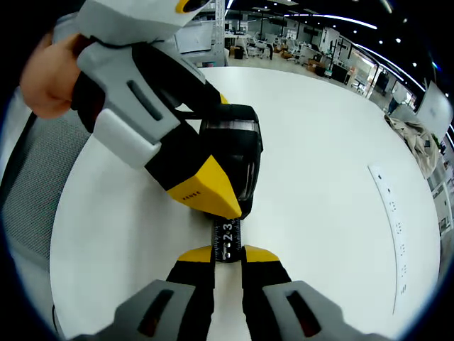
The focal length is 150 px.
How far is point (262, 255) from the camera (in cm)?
8.6
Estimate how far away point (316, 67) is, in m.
2.886
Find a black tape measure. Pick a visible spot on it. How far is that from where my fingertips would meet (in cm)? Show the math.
Where the fingertips would meet: pixel (234, 244), depth ≈ 12.5 cm
Black tape measure: pixel (228, 232), depth ≈ 11.8 cm
Ahead = object depth - fingertip depth = 11.8 - 12.5 = -0.7 cm
Right of the fingertips ≈ -0.5 cm
Down from the fingertips ≈ -1.5 cm
Total distance = sqrt(ahead^2 + right^2 + down^2) = sqrt((-0.7)^2 + (-0.5)^2 + (-1.5)^2) = 1.7 cm
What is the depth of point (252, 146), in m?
0.093
